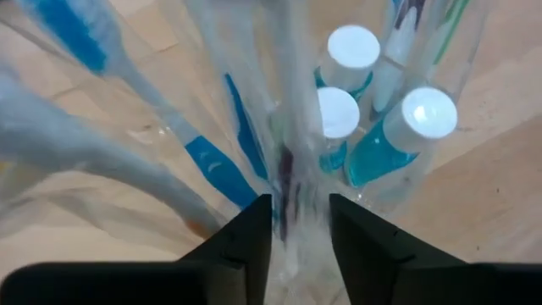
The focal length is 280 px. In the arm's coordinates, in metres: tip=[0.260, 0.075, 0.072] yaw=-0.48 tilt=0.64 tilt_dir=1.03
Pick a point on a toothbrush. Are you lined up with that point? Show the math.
Toothbrush: at (76, 20)
Going straight down, the gripper lands at: (282, 217)
Offset right in the image ≈ -0.178 m
Offset up in the image ≈ 0.166 m
Image right, in the arm's axes = (cos(yaw), sin(yaw)) = (cos(-0.48), sin(-0.48)) = (0.887, -0.462)
Image up, in the arm's axes = (-sin(yaw), cos(yaw)) = (0.462, 0.887)
Move = offset right × image right + offset up × image up = -0.178 × (0.887, -0.462) + 0.166 × (0.462, 0.887) = (-0.081, 0.229) m
Goal = tip + move = (0.260, 0.075) + (-0.081, 0.229) = (0.179, 0.304) m
Distance to move = √((-0.081)² + 0.229²) = 0.243 m
Lined up (within 0.02 m)? 0.243 ≥ 0.02, so no
